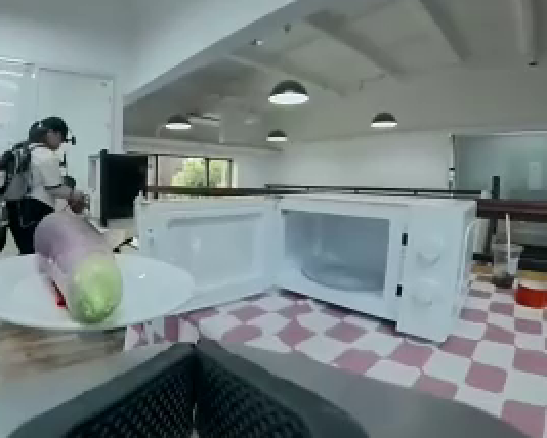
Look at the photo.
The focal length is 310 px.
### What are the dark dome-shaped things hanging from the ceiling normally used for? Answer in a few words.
Lighting the room

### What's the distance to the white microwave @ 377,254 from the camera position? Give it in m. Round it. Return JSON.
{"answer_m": 0.8}

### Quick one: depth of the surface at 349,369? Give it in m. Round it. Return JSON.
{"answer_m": 0.5}

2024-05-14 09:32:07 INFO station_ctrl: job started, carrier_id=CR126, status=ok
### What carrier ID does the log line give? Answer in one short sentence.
The carrier ID is CR126.

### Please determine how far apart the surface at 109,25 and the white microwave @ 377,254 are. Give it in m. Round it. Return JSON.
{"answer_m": 3.9}

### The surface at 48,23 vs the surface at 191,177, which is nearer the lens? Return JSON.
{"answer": "surface at 48,23"}

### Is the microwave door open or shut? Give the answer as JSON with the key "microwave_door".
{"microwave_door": "open"}

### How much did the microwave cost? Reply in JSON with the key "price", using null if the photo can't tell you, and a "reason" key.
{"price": null, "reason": "The photo doesn't show what the microwave cost."}

